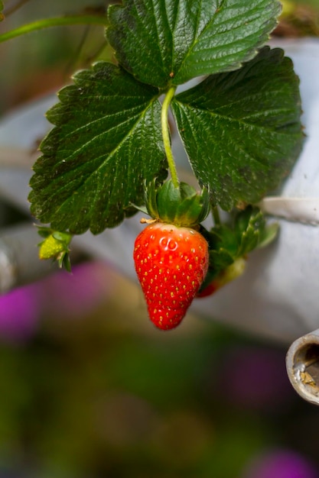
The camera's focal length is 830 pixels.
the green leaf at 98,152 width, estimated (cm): 6.4
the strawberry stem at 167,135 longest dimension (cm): 3.8
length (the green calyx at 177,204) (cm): 2.3
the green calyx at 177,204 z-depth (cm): 30.0
